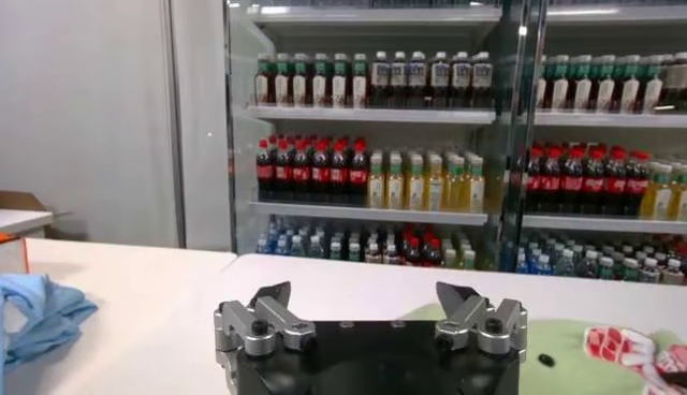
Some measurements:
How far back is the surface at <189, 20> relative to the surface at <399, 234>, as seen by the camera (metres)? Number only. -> 0.34
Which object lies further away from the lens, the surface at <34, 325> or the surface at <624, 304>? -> surface at <624, 304>
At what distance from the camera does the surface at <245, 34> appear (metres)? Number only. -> 1.29
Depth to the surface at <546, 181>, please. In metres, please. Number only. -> 1.25
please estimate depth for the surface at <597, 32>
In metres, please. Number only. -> 1.28
